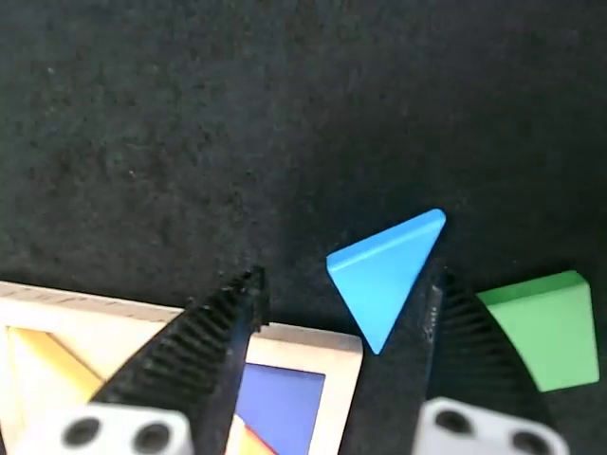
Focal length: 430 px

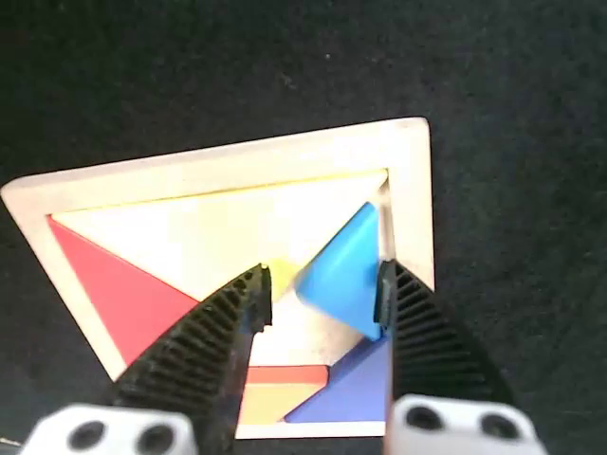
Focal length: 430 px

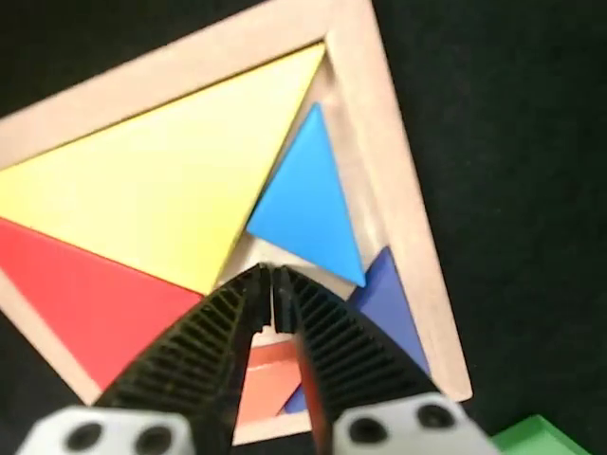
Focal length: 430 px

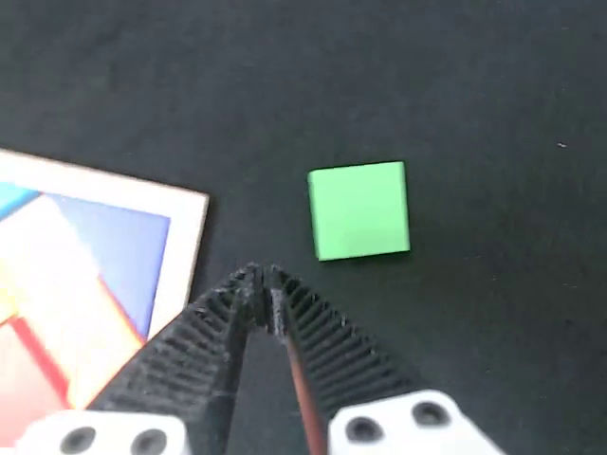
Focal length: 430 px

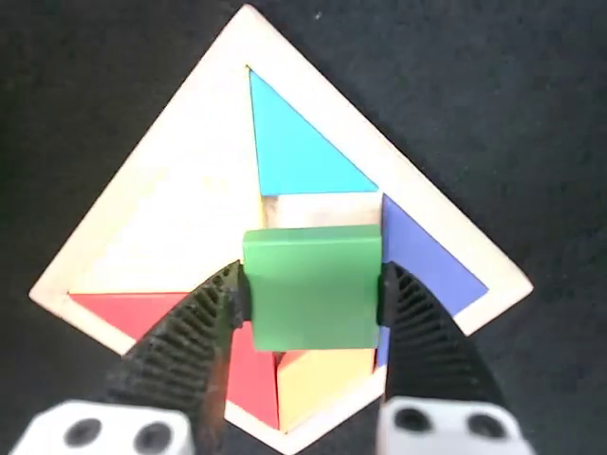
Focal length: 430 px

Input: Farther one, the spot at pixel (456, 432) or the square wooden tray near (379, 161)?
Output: The square wooden tray near (379, 161) is deeper.
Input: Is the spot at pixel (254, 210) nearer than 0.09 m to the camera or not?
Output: No.
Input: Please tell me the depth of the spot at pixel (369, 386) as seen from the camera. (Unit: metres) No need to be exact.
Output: About 0.16 m.
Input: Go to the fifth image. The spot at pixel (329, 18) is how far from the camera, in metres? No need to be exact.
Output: 0.12 m or so.
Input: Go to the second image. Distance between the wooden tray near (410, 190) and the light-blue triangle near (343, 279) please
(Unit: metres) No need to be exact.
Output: I'd say 0.03 m.
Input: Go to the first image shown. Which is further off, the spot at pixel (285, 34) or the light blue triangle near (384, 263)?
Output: The light blue triangle near (384, 263) is deeper.
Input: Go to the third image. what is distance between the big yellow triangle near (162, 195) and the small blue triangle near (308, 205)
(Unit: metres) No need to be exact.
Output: It's about 0.04 m.
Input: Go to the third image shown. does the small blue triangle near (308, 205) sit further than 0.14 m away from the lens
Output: No.
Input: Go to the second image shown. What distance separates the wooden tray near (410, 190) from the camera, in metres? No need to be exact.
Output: Somewhere near 0.12 m.
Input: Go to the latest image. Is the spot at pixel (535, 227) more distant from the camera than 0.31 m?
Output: No.
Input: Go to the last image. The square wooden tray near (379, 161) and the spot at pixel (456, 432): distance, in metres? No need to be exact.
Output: Looks like 0.08 m.
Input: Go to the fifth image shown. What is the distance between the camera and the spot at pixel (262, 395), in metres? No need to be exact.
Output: 0.17 m from the camera.
